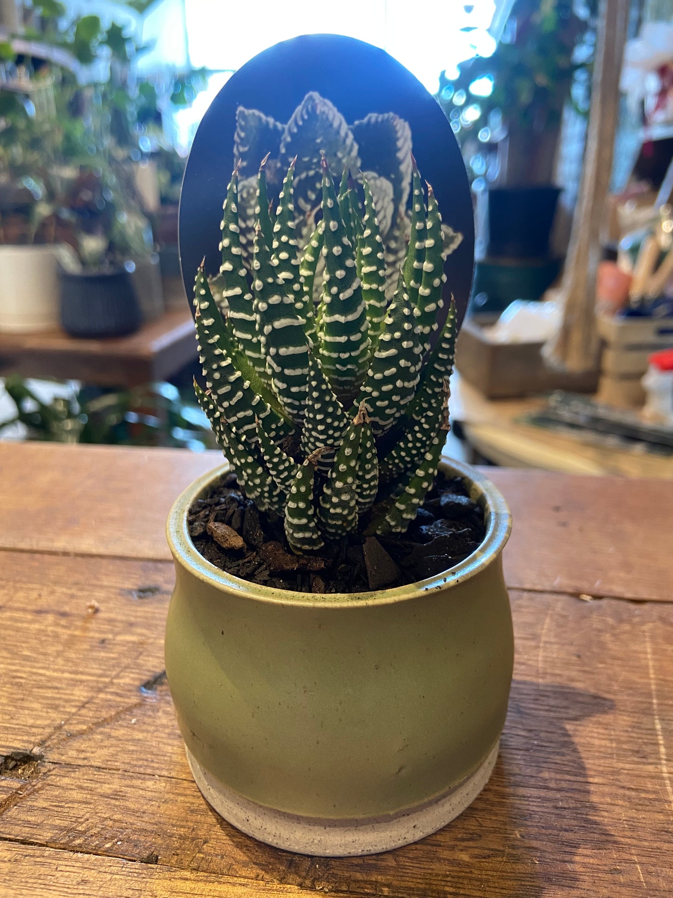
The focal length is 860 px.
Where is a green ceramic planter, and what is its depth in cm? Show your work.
Pixel: (341, 693)
Edges: (177, 707), (511, 677)
Apparent span = √((511 − 177)² + (707 − 677)²) = 335 px
Physical span ≈ 8.8 cm
Depth = focal length × physical span ÷ apparent span = 860 × 8.8 ÷ 335 = 22.6 cm
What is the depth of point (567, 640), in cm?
29.9
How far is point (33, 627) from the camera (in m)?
0.302
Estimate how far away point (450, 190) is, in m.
0.252
